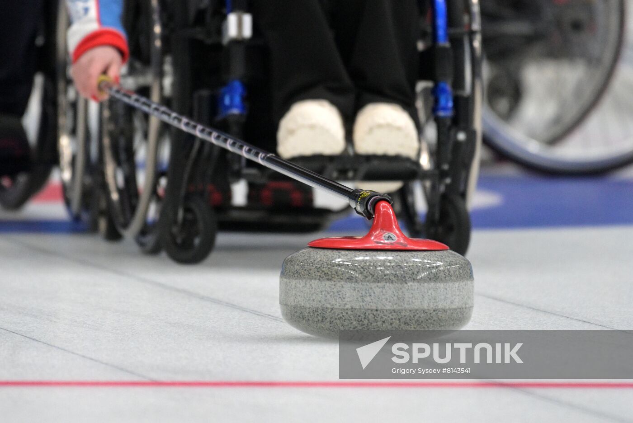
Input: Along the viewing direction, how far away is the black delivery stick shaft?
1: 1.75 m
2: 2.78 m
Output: 2
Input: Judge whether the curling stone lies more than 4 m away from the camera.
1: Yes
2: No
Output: 2
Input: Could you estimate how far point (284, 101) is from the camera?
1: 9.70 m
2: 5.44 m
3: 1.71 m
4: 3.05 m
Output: 4
